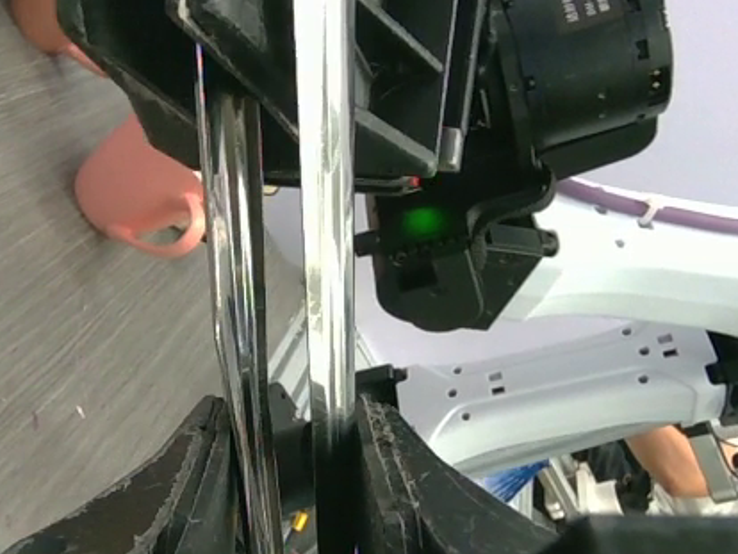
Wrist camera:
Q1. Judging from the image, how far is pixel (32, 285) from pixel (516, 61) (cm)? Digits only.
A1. 32.9

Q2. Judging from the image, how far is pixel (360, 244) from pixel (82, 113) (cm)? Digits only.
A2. 34.9

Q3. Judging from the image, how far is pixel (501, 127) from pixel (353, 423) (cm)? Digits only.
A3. 16.6

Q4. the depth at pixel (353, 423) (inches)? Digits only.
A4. 4.8

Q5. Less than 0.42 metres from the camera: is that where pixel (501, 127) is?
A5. yep

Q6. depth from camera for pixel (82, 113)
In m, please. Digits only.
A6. 0.540

